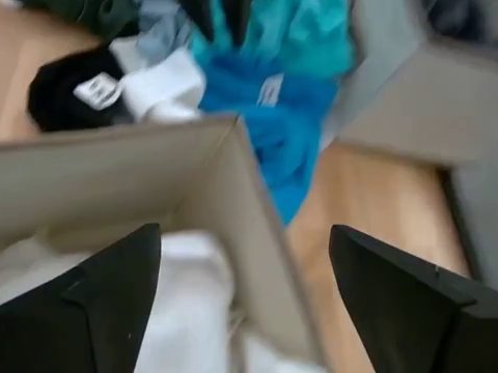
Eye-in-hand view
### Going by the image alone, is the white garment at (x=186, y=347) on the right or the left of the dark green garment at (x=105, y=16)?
right

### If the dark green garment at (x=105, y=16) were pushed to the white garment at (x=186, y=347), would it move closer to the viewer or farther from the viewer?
closer

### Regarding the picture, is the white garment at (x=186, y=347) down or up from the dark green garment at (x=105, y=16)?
down

